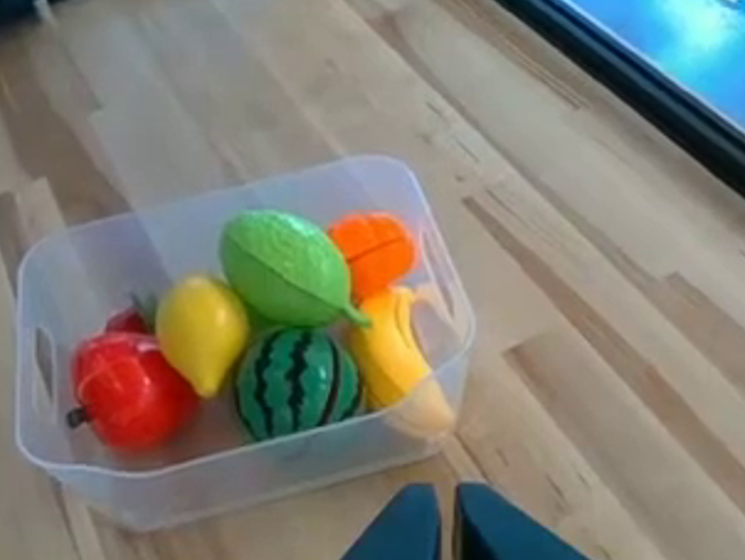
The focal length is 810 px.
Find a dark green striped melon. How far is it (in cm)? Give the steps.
Position in the image: (299, 388)
Endpoints: (235, 395), (354, 363)
Size in pixels = sqrt((354 - 235)^2 + (395 - 363)^2) = 123 px
True size: about 5.8 cm
Distance from the camera = focal length * true size / size in pixels = 810 * 5.8 / 123 = 38.2 cm
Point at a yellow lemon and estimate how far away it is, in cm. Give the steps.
Position in the image: (201, 319)
Endpoints: (168, 295), (236, 363)
Size in pixels = sqrt((236 - 168)^2 + (363 - 295)^2) = 96 px
True size: about 4.6 cm
Distance from the camera = focal length * true size / size in pixels = 810 * 4.6 / 96 = 38.8 cm
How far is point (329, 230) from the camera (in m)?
0.403
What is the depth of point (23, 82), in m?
0.642
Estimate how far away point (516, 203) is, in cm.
50.1
